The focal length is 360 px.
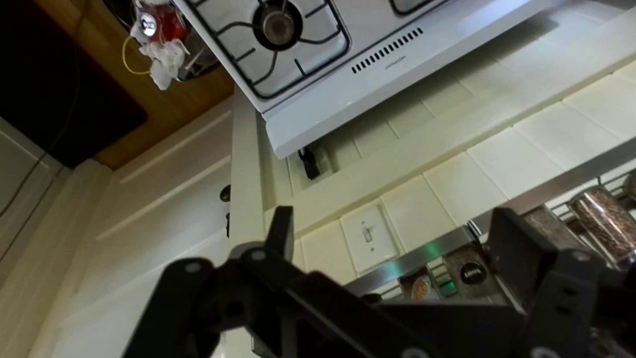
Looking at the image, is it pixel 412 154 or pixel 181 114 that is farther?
pixel 181 114

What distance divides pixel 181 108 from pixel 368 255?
1.552m

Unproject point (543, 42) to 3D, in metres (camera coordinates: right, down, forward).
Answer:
(0.449, -0.278, 0.732)

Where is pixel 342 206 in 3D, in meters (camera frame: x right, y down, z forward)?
(0.041, 0.048, 0.687)

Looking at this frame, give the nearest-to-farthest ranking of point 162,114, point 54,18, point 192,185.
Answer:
1. point 192,185
2. point 54,18
3. point 162,114

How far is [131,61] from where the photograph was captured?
167.4 cm

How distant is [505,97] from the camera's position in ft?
2.162

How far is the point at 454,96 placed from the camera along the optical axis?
29.84 inches

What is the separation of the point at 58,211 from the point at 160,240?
0.734 meters

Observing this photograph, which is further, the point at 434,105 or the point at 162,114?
the point at 162,114

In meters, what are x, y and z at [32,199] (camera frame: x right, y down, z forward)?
(-1.297, 0.084, 1.644)

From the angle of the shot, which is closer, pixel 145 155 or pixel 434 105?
pixel 434 105

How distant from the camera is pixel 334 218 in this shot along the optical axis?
0.693 metres

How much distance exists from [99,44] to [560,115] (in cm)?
177.2

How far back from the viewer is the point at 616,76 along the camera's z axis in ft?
1.911

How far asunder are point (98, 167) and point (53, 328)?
1.056 meters

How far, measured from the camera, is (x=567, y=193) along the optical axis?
0.450m

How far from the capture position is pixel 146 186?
1.610 meters

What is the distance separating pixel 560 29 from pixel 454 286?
2.030 feet

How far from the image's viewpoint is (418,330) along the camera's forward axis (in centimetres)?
8.6

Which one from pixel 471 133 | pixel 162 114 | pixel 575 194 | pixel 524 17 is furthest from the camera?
pixel 162 114

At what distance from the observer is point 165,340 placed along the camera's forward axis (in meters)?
0.080

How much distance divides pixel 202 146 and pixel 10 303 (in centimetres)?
84.2
